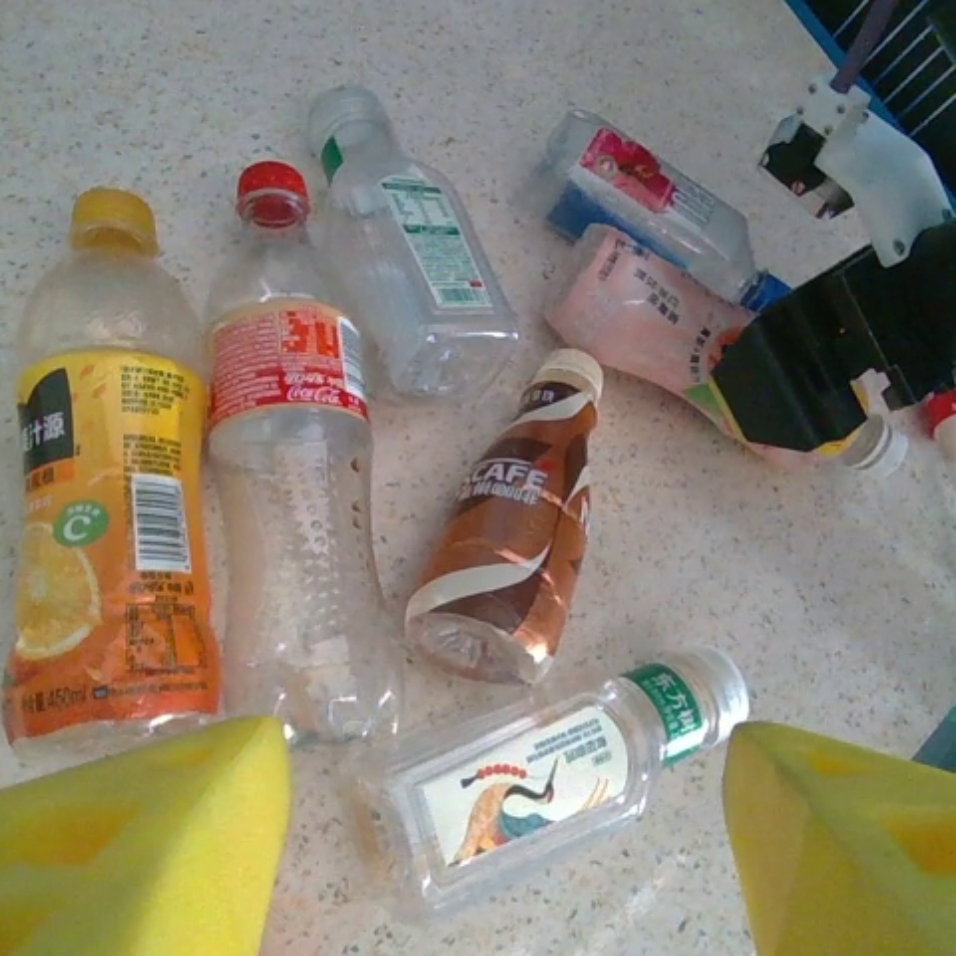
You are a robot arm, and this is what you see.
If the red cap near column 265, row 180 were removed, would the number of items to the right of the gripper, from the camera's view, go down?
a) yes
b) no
b)
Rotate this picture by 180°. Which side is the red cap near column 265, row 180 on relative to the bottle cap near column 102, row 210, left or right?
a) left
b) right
a)
